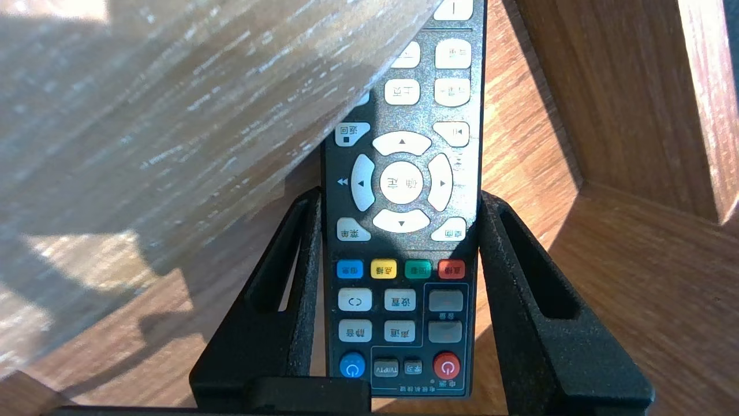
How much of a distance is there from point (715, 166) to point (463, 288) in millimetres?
95

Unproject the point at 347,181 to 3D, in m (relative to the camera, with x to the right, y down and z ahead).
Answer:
(-0.007, -0.009, 0.106)

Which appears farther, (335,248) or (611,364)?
(335,248)

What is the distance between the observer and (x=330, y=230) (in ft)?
0.353

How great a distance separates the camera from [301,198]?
0.357 ft

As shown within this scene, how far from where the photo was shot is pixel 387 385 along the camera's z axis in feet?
0.368

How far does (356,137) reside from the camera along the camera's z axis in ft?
0.342

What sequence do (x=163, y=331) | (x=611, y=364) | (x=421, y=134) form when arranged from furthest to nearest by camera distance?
(x=163, y=331), (x=421, y=134), (x=611, y=364)

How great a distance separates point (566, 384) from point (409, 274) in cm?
5.3

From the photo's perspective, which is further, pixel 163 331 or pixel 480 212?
pixel 163 331

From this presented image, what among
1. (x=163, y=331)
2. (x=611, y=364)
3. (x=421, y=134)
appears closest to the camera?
(x=611, y=364)

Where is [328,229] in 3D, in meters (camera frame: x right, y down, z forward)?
(-0.012, 0.005, 0.108)

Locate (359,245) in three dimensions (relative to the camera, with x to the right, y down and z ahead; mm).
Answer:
(-3, 9, 108)

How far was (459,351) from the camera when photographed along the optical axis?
111 mm

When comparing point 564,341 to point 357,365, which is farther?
point 357,365

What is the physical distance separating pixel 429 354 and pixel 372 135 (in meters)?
0.066

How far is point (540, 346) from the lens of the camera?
0.067 metres

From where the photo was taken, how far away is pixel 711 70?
4.46 inches

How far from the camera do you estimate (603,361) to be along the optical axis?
2.48 inches

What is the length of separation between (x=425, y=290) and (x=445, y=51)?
6.7 centimetres

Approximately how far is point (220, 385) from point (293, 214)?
5.1cm

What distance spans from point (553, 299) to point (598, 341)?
0.54 inches

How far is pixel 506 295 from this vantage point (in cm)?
8.5
